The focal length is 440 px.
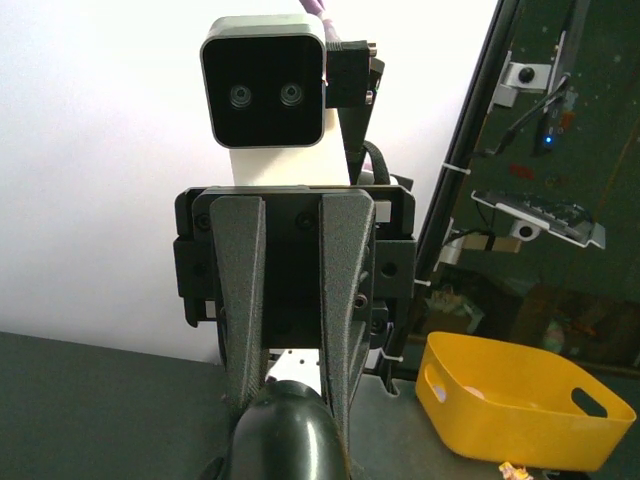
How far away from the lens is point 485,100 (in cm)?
71.5

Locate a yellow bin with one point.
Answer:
(521, 399)

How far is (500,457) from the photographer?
2.219 feet

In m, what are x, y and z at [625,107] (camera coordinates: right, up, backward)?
(1.724, 0.750, -2.599)

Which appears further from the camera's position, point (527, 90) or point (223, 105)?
point (527, 90)

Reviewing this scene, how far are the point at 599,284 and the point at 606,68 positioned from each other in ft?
4.434

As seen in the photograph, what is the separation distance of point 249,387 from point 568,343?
3524 millimetres

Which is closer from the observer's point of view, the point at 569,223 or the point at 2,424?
the point at 2,424

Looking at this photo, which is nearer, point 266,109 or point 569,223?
point 266,109

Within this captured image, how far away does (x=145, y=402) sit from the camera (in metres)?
0.609

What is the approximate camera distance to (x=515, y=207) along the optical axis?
681 millimetres

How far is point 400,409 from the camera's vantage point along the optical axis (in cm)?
76.3

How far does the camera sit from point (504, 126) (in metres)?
0.746

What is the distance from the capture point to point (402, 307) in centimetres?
20.0

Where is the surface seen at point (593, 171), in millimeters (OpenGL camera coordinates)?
(1618, 407, -2710)

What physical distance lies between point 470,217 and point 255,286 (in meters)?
0.708

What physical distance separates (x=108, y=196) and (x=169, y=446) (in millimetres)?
383

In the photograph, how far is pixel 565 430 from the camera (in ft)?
2.190
